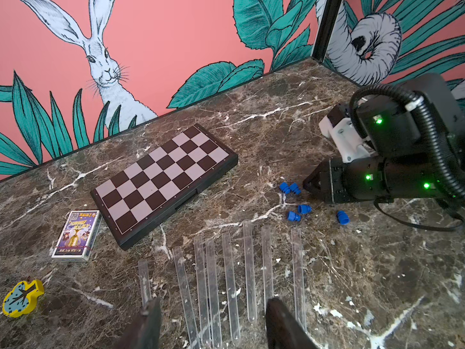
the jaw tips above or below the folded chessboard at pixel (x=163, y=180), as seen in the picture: below
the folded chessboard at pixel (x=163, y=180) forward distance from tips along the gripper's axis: 33.0 cm
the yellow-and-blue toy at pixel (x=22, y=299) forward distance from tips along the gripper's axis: 16.8 cm
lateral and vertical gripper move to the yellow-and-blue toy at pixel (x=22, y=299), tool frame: 29.9 cm left; 21.9 cm down
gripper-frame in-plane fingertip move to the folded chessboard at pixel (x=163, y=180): 9.4 cm left; 10.0 cm down
